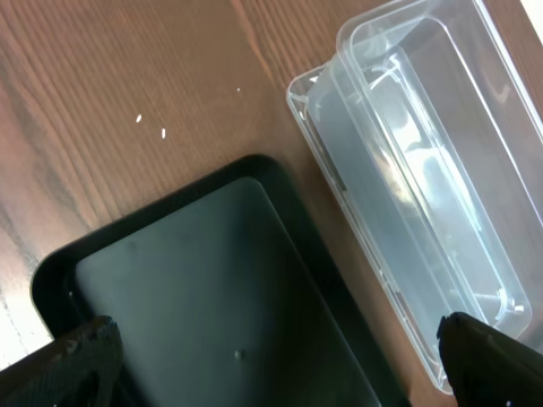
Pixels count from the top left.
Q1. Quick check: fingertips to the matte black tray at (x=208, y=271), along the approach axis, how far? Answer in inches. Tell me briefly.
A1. The matte black tray is 6.6 inches ahead.

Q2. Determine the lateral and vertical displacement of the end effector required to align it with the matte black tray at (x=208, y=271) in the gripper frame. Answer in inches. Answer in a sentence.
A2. Move the gripper 2.1 inches to the left and 4.1 inches down.

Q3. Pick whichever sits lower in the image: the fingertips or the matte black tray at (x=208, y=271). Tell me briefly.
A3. In the image, the fingertips appear lower than the matte black tray at (x=208, y=271).

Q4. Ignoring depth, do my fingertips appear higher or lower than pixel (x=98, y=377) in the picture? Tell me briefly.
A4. The fingertips are higher in the picture.

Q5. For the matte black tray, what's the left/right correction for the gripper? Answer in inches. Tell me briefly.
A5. Estimate: 2.1 inches to the left.

